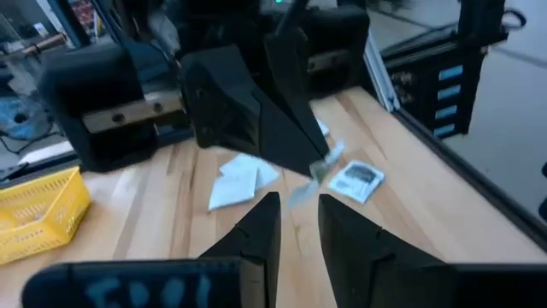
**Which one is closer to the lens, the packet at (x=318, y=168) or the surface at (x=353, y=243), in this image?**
surface at (x=353, y=243)

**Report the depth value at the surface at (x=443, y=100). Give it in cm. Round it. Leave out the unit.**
54

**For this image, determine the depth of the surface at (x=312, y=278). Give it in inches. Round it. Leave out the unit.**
10

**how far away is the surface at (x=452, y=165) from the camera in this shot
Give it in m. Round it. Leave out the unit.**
0.30

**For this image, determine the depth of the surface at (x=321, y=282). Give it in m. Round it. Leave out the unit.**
0.24

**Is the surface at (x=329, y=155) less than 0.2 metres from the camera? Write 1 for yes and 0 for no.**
1

